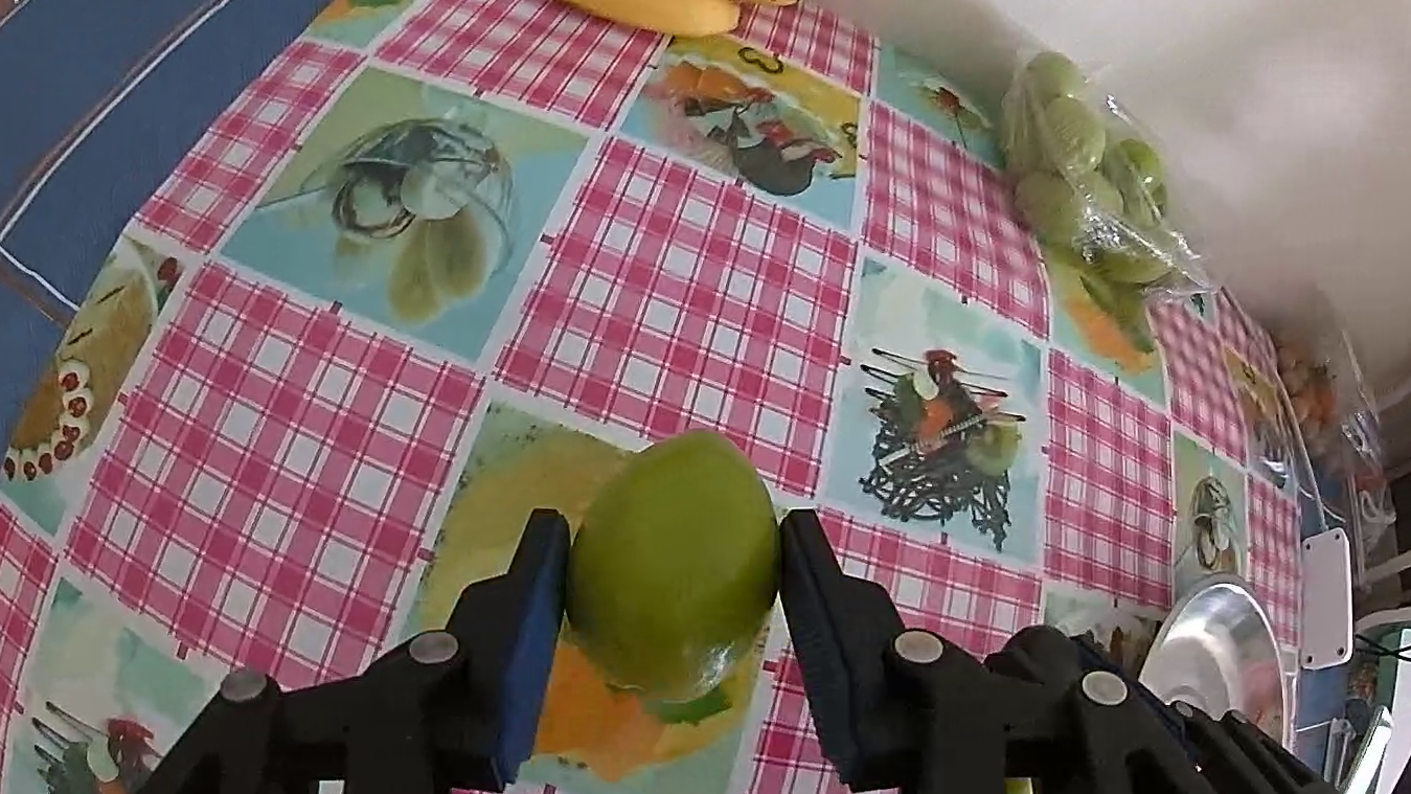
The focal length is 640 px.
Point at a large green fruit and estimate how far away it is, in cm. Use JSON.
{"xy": [673, 576], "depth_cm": 10.2}
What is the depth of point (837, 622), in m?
0.083
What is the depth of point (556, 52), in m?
0.283
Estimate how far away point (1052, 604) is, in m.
0.234
